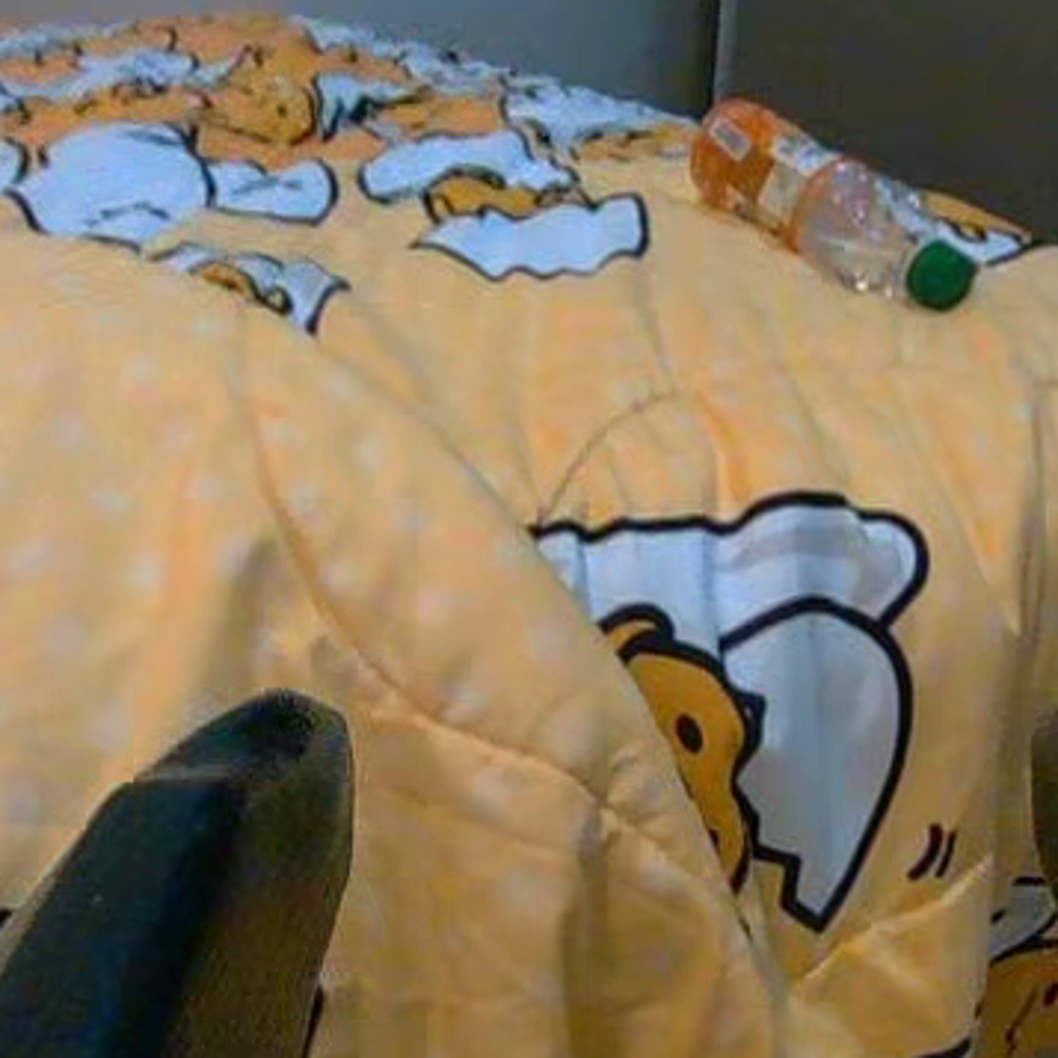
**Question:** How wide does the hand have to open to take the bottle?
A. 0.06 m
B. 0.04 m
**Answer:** A

